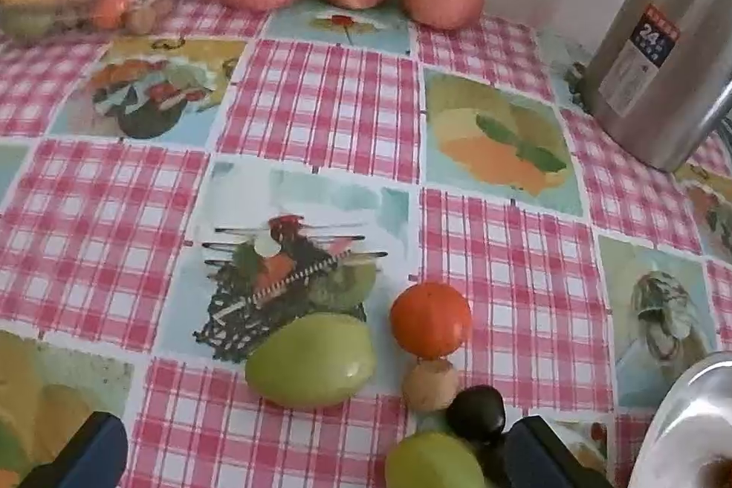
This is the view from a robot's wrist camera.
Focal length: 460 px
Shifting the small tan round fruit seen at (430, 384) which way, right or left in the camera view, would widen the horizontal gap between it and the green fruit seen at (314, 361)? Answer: Right.
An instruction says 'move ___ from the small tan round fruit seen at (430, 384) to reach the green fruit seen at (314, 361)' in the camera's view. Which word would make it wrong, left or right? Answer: Right.
